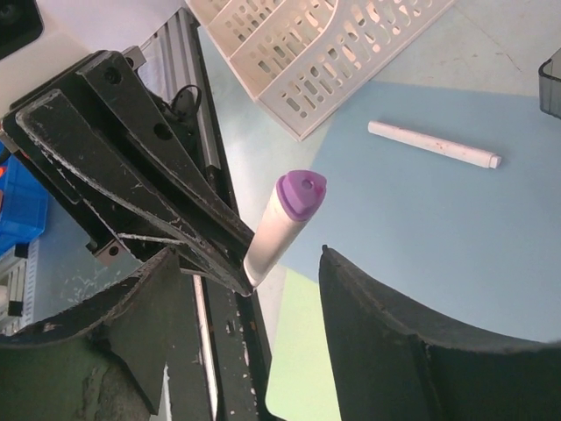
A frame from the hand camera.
How far does the point at column 541, row 89 lie from the point of view of this shot? -> approx. 29cm
Checking: how far is the point at column 427, row 38 from the point at column 254, row 17? -> approx. 23cm
ok so the point at column 255, row 145 and the point at column 458, row 273, which one is further away from the camera in this shot -> the point at column 255, row 145
